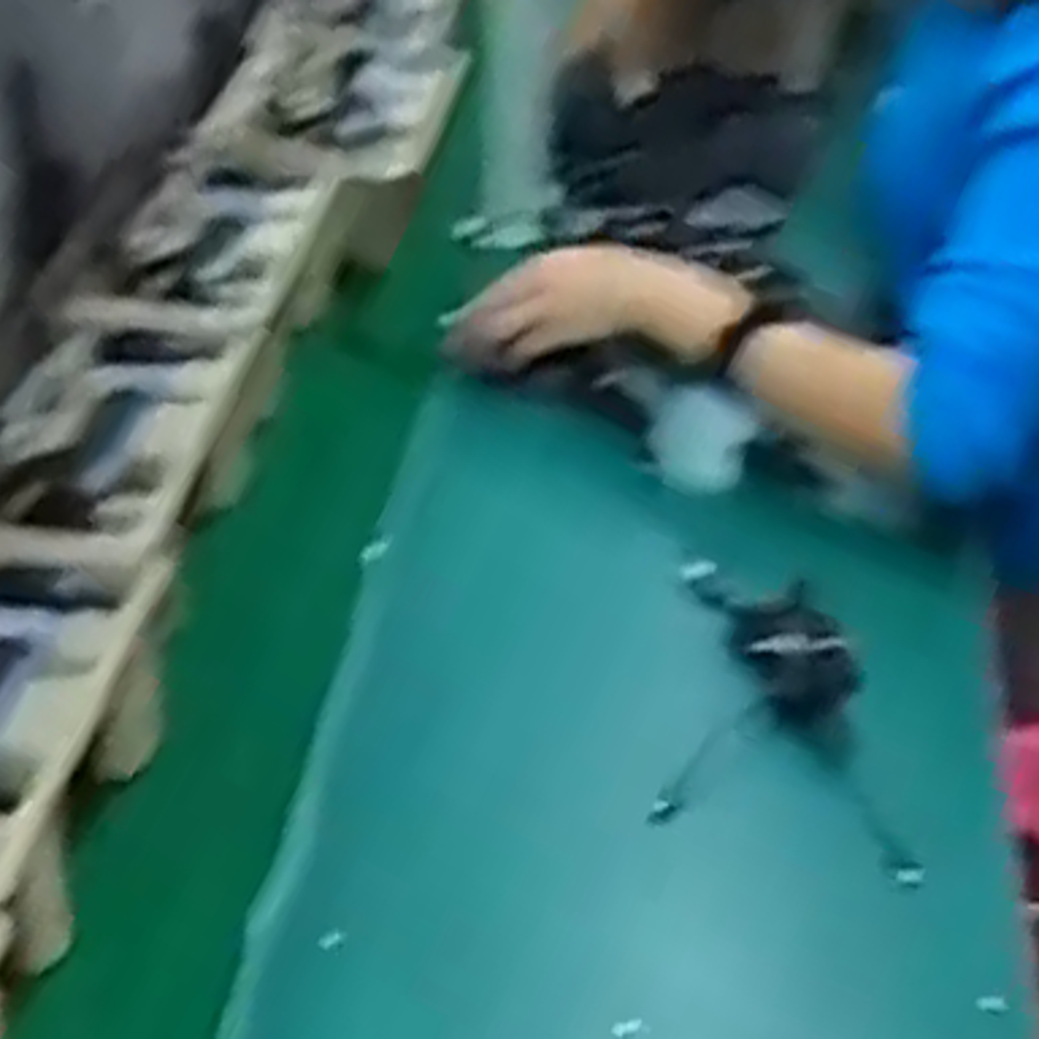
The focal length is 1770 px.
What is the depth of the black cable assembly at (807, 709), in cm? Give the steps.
Edges: (681, 566), (918, 885)
Actual span ≈ 20.6 cm
Apparent span = √((918 - 681)² + (885 - 566)²) = 397 px
Distance from the camera = focal length × actual span / apparent span = 1770 × 20.6 / 397 = 91.8 cm
